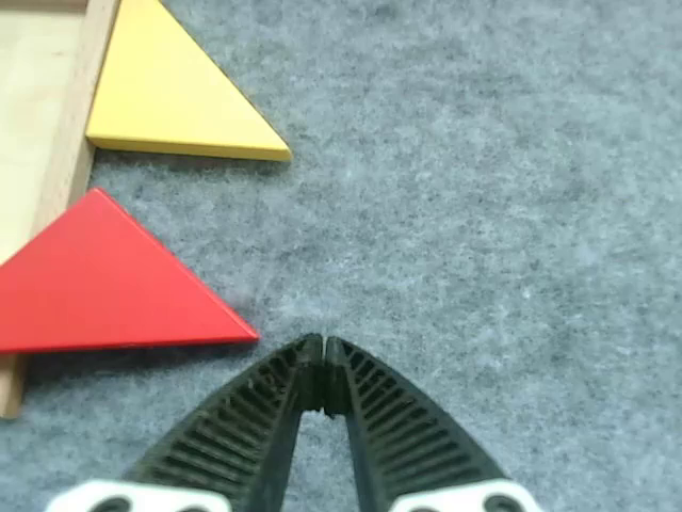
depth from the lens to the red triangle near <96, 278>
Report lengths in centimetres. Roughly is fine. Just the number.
14
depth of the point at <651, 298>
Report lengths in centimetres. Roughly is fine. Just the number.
15
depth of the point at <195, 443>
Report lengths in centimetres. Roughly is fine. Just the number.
8
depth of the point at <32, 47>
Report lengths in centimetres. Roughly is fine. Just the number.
18
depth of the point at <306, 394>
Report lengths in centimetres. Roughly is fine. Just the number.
11
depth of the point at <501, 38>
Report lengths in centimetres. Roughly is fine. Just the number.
18
